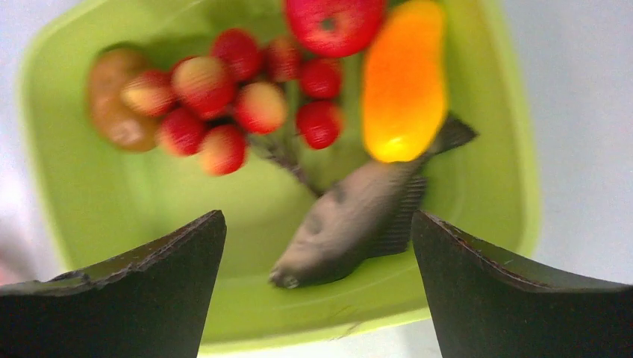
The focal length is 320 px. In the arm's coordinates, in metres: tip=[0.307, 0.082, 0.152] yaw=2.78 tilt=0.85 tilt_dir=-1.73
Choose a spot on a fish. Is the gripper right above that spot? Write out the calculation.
Fish: at (351, 224)
Where the gripper would land: (349, 194)
Offset right in the picture ≈ 0.002 m
Offset up in the picture ≈ -0.022 m
Picture right, in the arm's axes = (cos(yaw), sin(yaw)) = (cos(2.78), sin(2.78)) = (-0.935, 0.354)
Picture up, in the arm's axes = (-sin(yaw), cos(yaw)) = (-0.354, -0.935)
Move = offset right · picture right + offset up · picture up = 0.002 · (-0.935, 0.354) + (-0.022) · (-0.354, -0.935) = (0.006, 0.021) m
Goal = tip + move = (0.307, 0.082) + (0.006, 0.021) = (0.313, 0.103) m
Length of the move = √(0.006² + 0.021²) = 0.022 m
Lined up (within 0.02 m)? 0.022 ≥ 0.02, so no
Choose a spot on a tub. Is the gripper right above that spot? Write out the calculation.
Tub: at (89, 209)
Where the gripper would land: (349, 194)
Offset right in the picture ≈ -0.234 m
Offset up in the picture ≈ -0.016 m
Picture right, in the arm's axes = (cos(yaw), sin(yaw)) = (cos(2.78), sin(2.78)) = (-0.935, 0.354)
Picture up, in the arm's axes = (-sin(yaw), cos(yaw)) = (-0.354, -0.935)
Move = offset right · picture right + offset up · picture up = -0.234 · (-0.935, 0.354) + (-0.016) · (-0.354, -0.935) = (0.224, -0.068) m
Goal = tip + move = (0.307, 0.082) + (0.224, -0.068) = (0.531, 0.014) m
Length of the move = √(0.224² + (-0.068)²) = 0.234 m
Lined up (within 0.02 m)? 0.234 ≥ 0.02, so no
